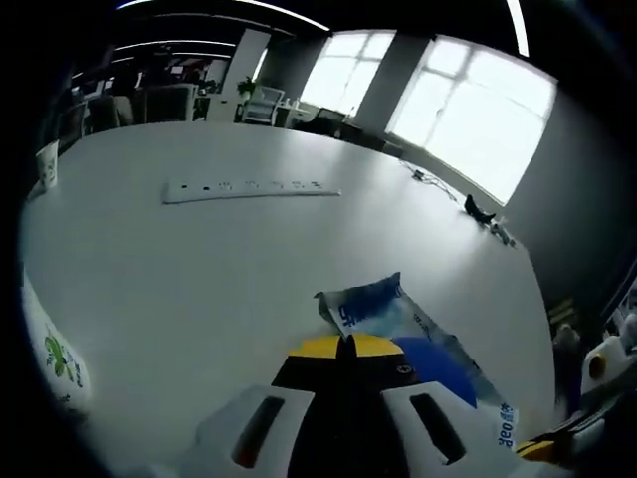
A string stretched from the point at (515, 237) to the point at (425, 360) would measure 213.1 cm.
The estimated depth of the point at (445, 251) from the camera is 36.9 cm.
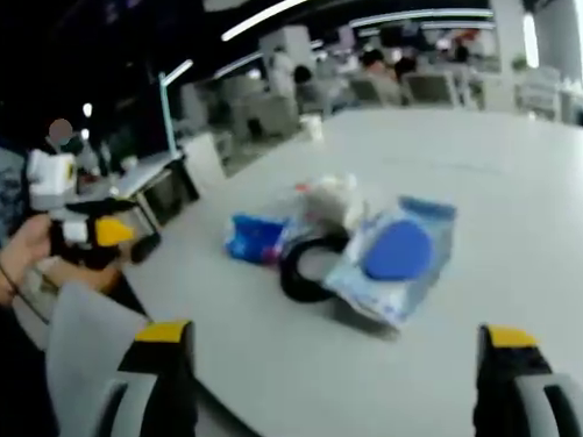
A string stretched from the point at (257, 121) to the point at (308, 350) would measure 443.3 cm.
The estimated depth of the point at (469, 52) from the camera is 319.7 cm.
